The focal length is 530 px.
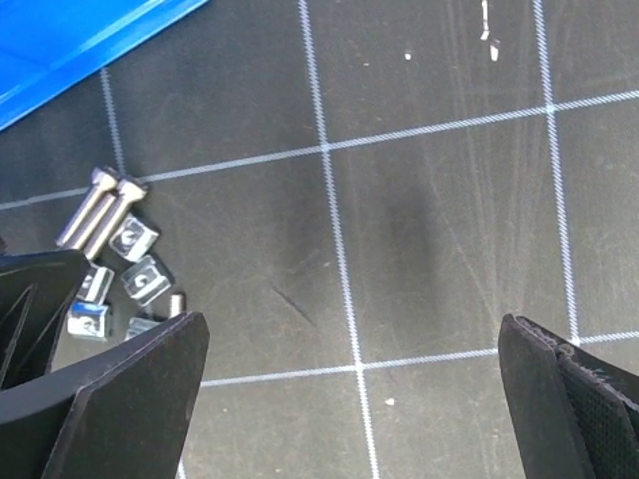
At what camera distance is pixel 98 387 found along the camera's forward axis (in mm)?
93

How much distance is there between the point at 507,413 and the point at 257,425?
0.126 meters

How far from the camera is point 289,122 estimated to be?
0.259 meters

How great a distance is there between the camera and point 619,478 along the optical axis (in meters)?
0.076

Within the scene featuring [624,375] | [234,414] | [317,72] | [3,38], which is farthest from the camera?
[234,414]

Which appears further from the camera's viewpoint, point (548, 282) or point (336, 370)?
point (336, 370)

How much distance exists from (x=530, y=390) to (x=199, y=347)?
88 mm

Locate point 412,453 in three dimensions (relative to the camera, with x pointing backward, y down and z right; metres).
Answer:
(-0.258, 0.108, 0.046)

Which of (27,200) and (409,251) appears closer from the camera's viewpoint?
(409,251)

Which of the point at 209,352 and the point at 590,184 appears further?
the point at 209,352

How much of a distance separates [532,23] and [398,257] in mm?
121

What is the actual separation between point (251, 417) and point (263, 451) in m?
0.019

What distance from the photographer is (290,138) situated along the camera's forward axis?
259 mm

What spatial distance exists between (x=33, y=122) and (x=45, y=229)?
5.5cm

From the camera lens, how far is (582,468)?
8.9 centimetres

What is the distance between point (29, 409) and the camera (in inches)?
3.19

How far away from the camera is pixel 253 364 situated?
27.1cm

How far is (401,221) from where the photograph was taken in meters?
0.251

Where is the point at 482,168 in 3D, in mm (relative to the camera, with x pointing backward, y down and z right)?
(-242, -33, 76)

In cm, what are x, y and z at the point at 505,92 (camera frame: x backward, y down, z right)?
(-23.8, -6.7, 8.5)

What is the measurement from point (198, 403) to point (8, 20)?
189mm

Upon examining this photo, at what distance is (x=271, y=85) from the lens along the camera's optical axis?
0.259 metres

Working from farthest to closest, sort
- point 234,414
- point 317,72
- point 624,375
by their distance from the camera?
point 234,414, point 317,72, point 624,375
